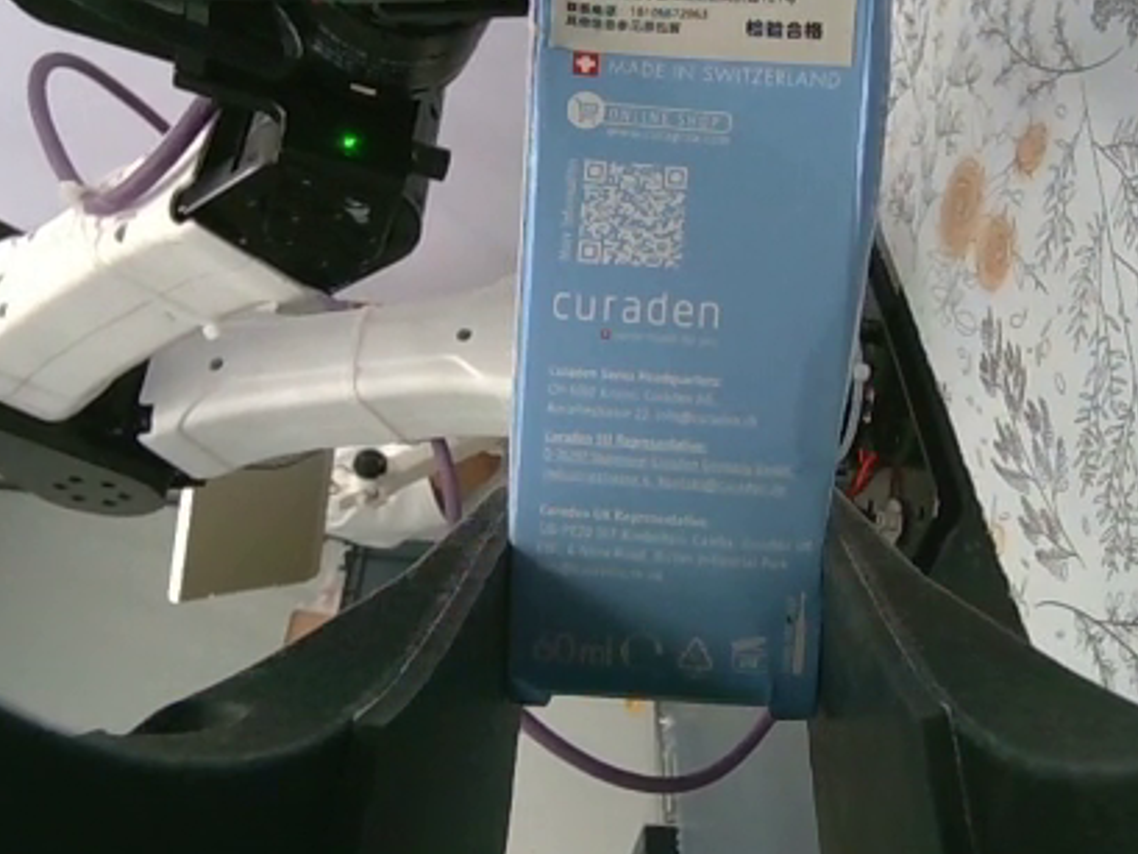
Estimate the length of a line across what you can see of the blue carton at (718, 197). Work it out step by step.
Actual size ≈ 3.7 cm
Edges: (527, 189), (872, 204)
Size in the image = √((872 - 527)² + (204 - 189)²) = 345 px
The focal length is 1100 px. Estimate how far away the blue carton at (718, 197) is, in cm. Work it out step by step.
Distance = focal length × actual size / size in the image = 1100 × 3.7 / 345 = 11.8 cm
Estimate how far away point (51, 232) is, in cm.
40.7
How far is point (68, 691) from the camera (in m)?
2.46
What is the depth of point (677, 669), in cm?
12.0
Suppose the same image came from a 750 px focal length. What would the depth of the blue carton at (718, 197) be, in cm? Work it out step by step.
Distance = focal length × actual size / size in the image = 750 × 3.7 / 345 = 8.0 cm
